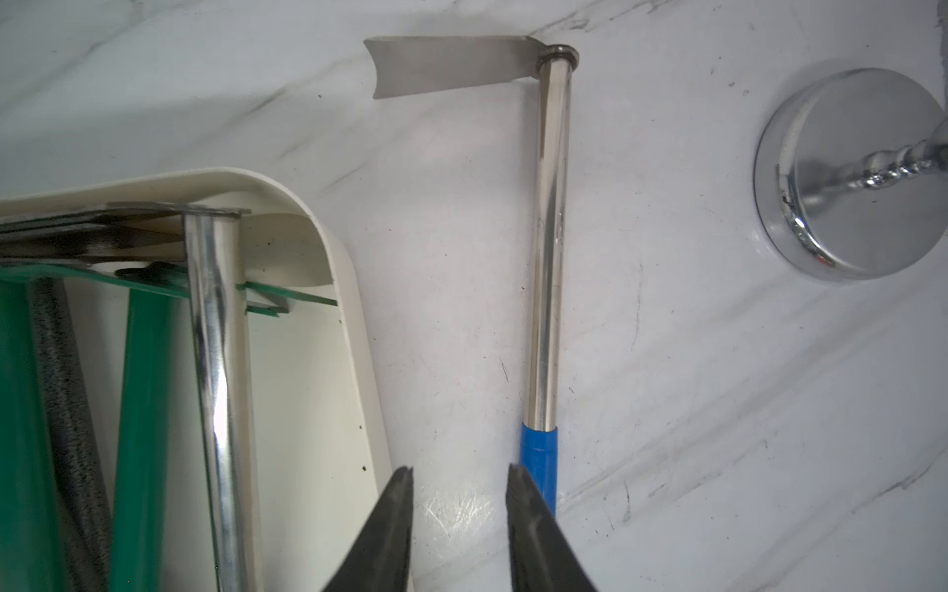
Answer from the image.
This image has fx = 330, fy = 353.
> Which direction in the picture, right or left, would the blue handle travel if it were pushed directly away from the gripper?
right
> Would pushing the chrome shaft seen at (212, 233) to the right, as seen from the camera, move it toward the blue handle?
yes
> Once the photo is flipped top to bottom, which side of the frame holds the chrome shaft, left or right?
left
